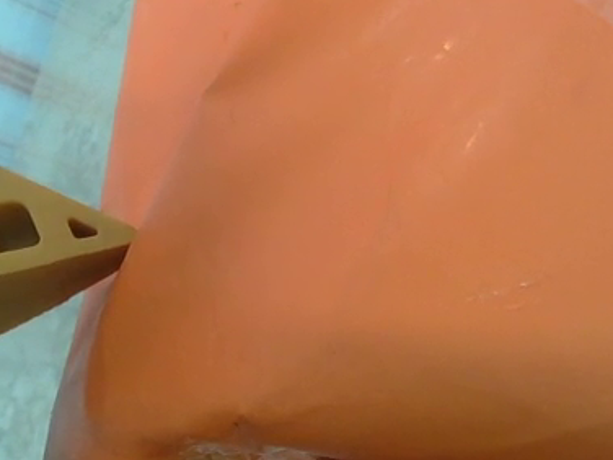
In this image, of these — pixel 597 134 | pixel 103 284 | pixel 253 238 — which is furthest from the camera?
pixel 103 284

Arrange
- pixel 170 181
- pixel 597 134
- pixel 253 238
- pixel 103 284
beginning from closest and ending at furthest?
1. pixel 597 134
2. pixel 253 238
3. pixel 170 181
4. pixel 103 284

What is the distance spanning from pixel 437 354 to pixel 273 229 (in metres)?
0.032

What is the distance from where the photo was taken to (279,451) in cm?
8.2

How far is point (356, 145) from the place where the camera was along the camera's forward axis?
0.274ft

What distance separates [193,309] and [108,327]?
27 millimetres

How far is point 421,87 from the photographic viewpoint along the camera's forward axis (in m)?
0.079

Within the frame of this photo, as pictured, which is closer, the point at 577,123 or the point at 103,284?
the point at 577,123

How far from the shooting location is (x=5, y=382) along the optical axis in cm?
42.0

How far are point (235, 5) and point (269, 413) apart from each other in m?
0.093

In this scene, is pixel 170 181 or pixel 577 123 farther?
pixel 170 181

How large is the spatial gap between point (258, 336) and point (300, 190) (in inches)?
0.81

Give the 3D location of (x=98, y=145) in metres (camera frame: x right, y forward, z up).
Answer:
(-0.136, 0.412, 0.055)

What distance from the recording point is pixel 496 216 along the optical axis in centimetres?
6.7

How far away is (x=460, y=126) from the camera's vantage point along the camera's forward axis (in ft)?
0.238

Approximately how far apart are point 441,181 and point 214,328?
0.130 ft

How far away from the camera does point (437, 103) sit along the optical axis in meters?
0.076

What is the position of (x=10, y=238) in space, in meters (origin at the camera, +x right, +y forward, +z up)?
(-0.062, 0.130, -0.002)

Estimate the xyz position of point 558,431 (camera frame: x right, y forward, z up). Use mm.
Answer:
(23, 59, -18)

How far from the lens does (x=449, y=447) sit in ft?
0.219

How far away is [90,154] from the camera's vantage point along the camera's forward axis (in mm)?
419

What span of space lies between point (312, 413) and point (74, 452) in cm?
6.1

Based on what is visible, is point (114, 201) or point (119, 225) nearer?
point (119, 225)
